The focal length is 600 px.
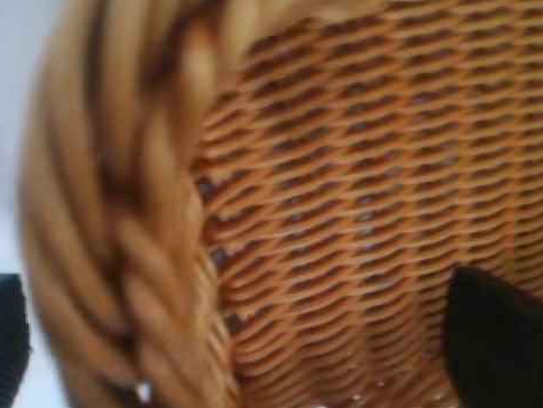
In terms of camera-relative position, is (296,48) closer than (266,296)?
Yes

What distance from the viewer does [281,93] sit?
0.148 m

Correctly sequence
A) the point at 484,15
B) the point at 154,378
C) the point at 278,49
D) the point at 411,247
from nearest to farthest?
the point at 154,378 < the point at 278,49 < the point at 484,15 < the point at 411,247

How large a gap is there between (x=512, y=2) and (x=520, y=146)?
0.046m

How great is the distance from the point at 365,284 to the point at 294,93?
0.066 meters

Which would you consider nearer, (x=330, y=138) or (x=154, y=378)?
(x=154, y=378)

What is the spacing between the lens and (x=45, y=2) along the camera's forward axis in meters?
0.132

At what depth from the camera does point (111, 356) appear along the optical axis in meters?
0.062

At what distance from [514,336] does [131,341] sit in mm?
67

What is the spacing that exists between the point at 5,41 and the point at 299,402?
0.135 m

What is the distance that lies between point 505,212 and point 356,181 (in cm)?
6.2

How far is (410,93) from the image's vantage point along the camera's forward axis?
0.536 ft

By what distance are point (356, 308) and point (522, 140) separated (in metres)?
0.074

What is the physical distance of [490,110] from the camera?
180 mm

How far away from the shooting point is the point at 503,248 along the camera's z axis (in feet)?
0.680

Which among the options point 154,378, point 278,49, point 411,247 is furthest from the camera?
point 411,247

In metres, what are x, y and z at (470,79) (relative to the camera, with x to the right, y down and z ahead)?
(0.056, -0.035, 0.172)

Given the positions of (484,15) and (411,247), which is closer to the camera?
(484,15)

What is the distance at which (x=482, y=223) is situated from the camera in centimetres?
19.7

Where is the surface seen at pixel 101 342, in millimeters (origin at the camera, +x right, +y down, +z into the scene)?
(-17, 14, 61)

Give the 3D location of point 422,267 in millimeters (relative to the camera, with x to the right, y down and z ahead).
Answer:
(48, 20, 193)

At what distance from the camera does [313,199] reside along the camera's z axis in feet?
0.534

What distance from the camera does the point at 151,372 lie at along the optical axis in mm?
63
